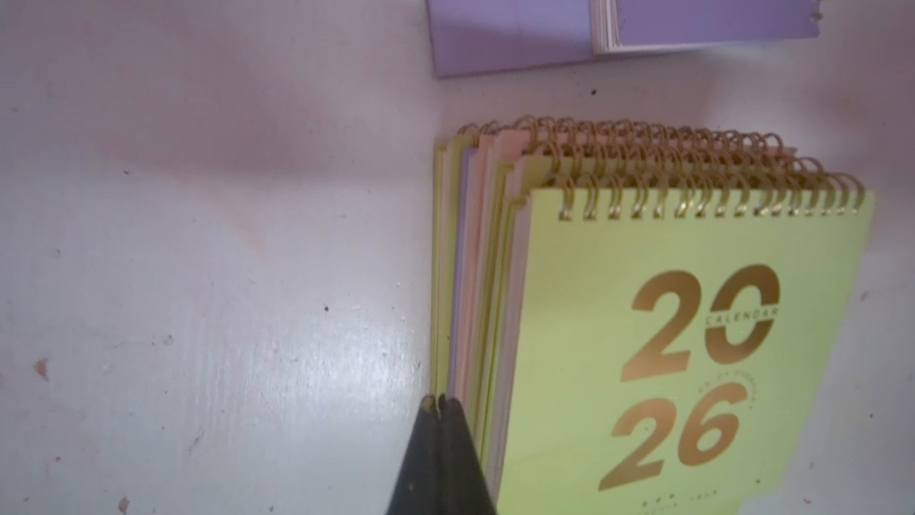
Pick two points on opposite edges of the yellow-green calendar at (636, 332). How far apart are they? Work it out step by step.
Physical size ≈ 16.7 cm
Endpoints: (433, 329), (835, 336)
Size in pixels = √((835 - 433)² + (336 - 329)²) = 402 px
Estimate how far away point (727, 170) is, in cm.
13.2
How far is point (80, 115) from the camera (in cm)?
12.1
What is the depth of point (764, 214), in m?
0.125
